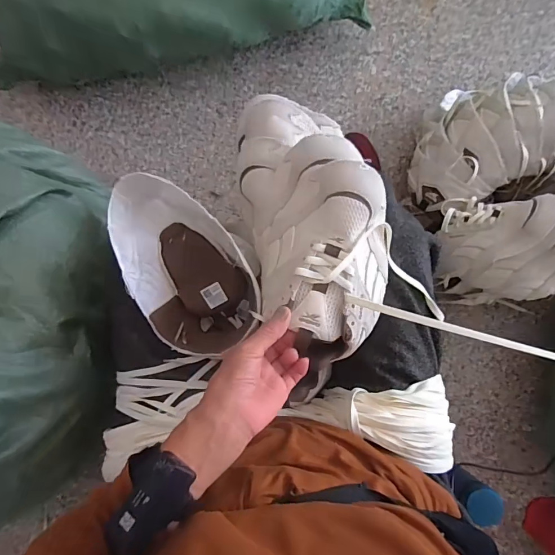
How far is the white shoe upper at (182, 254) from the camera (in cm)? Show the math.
Edge pixels: (119, 179), (234, 345)
Physical span: about 24.5 cm
Span in the image = sqrt((234 - 119)^2 + (345 - 179)^2) = 202 px
Focal length: about 400 px
Depth = focal length * physical span / span in the image = 400 * 24.5 / 202 = 48.5 cm
